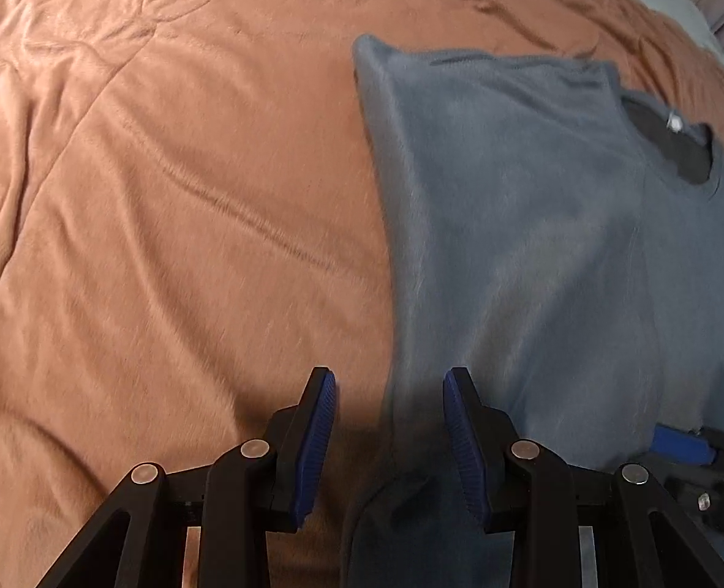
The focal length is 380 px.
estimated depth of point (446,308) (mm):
135
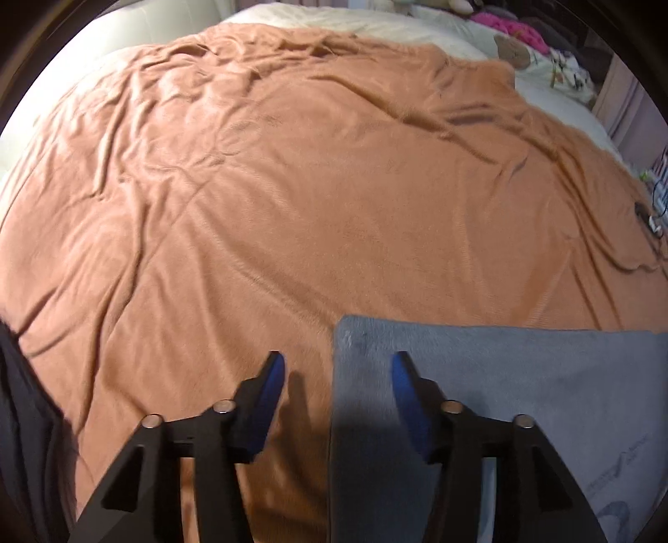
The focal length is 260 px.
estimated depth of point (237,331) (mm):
147
